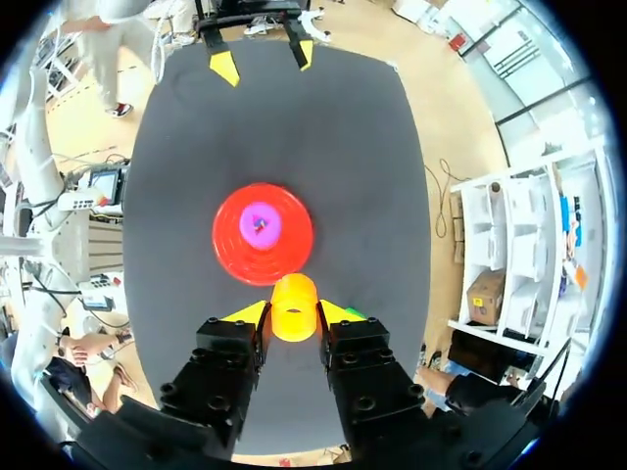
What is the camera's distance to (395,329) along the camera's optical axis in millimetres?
396

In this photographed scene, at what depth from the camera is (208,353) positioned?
6.8 centimetres

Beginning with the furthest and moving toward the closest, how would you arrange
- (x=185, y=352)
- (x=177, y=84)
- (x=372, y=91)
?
(x=372, y=91) → (x=177, y=84) → (x=185, y=352)

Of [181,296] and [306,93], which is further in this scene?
[306,93]

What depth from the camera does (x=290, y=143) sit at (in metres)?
0.376

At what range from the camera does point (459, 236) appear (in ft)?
4.192

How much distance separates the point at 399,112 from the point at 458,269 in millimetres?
1506

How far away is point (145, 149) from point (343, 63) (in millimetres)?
528

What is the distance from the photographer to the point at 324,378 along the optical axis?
0.360 meters

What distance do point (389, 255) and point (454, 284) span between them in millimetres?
1440

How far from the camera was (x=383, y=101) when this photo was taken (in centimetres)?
42.6

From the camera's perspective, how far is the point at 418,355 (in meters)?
0.406

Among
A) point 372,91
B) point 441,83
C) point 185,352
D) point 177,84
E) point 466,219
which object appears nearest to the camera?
point 185,352

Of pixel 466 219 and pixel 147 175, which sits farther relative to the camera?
pixel 466 219

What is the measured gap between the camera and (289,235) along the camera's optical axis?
1.120ft

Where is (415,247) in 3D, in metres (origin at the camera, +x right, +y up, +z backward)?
(0.258, -0.042, -0.414)

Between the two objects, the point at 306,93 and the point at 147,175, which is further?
the point at 306,93

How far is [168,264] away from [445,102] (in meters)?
2.507

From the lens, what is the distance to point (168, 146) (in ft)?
1.090

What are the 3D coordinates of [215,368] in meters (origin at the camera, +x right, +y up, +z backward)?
(-0.032, -0.053, -0.060)

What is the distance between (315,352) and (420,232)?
0.346 m

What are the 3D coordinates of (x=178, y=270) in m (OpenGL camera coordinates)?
(-0.222, -0.077, -0.325)

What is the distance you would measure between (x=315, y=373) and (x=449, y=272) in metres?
1.464
